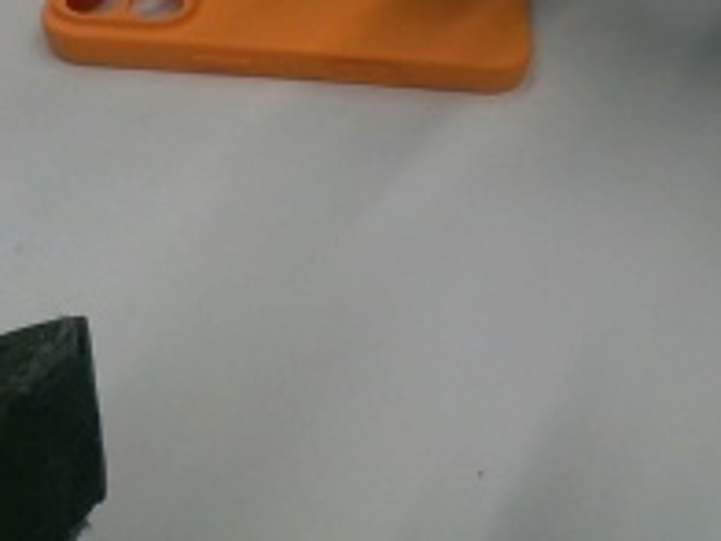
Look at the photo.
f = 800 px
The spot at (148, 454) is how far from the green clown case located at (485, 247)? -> Green clown case not found.
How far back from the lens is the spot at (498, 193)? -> Approximately 0.225 m.
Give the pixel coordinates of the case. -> (292, 5)
